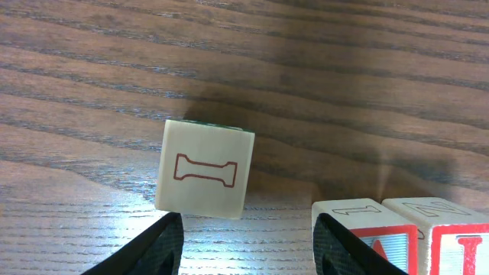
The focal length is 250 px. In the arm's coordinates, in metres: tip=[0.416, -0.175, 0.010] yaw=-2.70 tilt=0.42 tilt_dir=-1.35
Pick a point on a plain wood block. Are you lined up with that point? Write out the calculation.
Plain wood block: at (206, 149)
Where the gripper would land: (240, 209)
Error right in the image ≈ -0.013 m
Error up in the image ≈ 0.031 m
Image right, in the arm's axes = (cos(yaw), sin(yaw)) = (cos(-2.70), sin(-2.70)) = (-0.904, -0.427)
Image up, in the arm's axes = (-sin(yaw), cos(yaw)) = (0.427, -0.904)
Move = error right × image right + error up × image up = -0.013 × (-0.904, -0.427) + 0.031 × (0.427, -0.904) = (0.025, -0.022) m
Goal = tip + move = (0.416, -0.175) + (0.025, -0.022) = (0.441, -0.197) m
Distance to move = √(0.025² + (-0.022)²) = 0.033 m
Lined up (within 0.02 m)? 0.033 ≥ 0.02, so no
